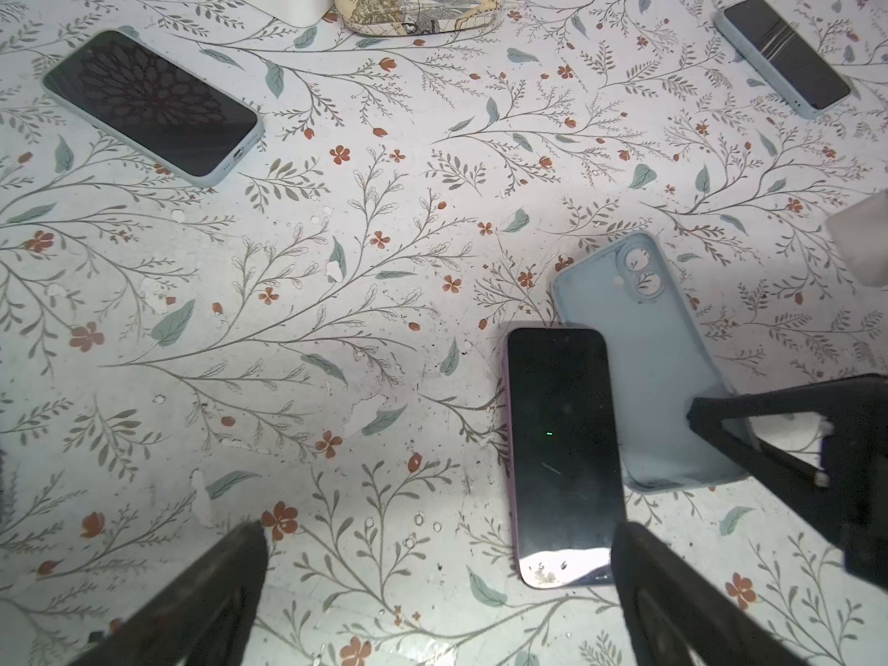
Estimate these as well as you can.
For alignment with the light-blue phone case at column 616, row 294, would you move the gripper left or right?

right

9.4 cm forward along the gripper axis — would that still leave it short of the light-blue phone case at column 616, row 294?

yes

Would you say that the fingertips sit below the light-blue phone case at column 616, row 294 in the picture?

yes

